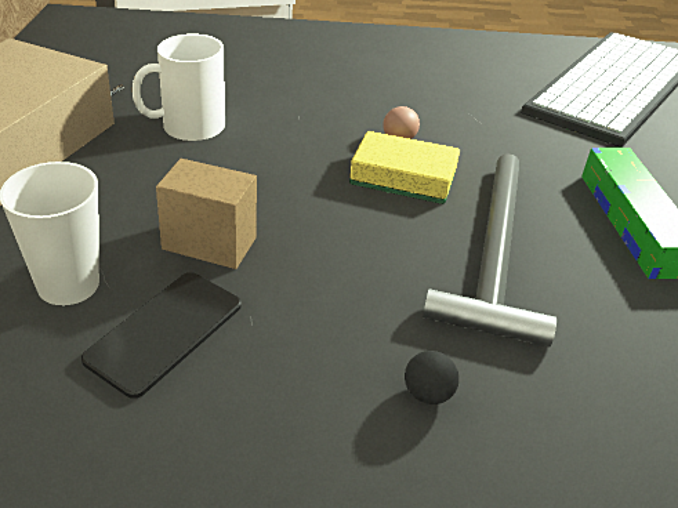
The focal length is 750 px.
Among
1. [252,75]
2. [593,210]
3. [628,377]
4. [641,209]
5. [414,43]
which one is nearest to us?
[628,377]

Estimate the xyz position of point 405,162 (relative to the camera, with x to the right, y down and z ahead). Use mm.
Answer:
(72, -103, 850)

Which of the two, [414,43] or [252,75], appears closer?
[252,75]

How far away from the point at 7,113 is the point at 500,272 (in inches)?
21.37

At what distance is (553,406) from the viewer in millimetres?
644

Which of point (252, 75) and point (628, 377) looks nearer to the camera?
point (628, 377)

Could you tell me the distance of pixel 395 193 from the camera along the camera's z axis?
858 mm

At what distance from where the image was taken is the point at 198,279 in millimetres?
711

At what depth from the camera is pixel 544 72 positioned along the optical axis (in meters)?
1.117

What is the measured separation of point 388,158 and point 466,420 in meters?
0.337

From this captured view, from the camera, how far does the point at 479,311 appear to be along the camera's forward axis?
2.254 feet

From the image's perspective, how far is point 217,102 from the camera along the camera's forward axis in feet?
2.967

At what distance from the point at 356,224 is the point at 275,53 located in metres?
0.428

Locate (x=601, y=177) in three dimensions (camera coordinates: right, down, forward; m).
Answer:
(0.282, -0.085, 0.864)

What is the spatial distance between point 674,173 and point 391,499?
575 millimetres

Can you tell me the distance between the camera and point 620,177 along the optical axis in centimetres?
84.2

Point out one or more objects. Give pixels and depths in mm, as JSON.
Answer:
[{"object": "hammer", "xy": [495, 276], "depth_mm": 723}, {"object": "sponge", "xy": [405, 167], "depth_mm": 842}, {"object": "cup", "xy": [61, 236], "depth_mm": 617}, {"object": "ball", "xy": [431, 377], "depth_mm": 606}]

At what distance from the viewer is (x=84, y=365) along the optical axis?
621 mm
